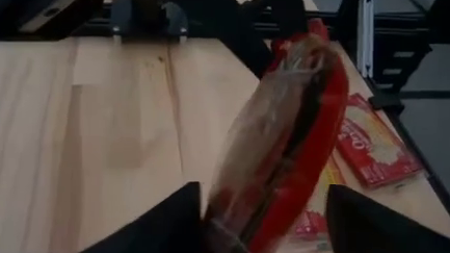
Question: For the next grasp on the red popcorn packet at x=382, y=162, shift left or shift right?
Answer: right

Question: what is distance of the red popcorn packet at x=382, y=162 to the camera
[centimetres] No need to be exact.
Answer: 46 centimetres

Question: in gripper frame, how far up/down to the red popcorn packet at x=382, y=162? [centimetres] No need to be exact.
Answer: 13 centimetres down

